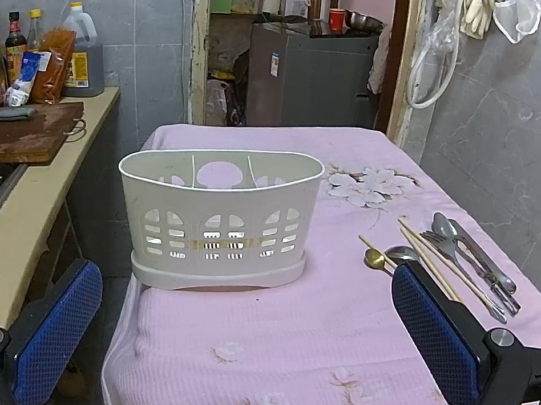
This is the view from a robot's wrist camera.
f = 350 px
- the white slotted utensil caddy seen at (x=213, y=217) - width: 17 cm.
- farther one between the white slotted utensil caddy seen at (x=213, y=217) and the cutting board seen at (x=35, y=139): The cutting board.
